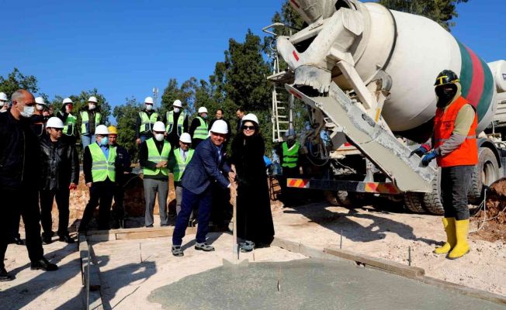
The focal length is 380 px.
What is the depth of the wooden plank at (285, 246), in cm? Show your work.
Opposite edges: (272, 242), (300, 250)
Physical size ≈ 38.3 cm
Size in the image = √((300 − 272)² + (250 − 242)²) = 29 px
Depth = focal length × physical size / size in the image = 380 × 38.3 / 29 = 501.9 cm
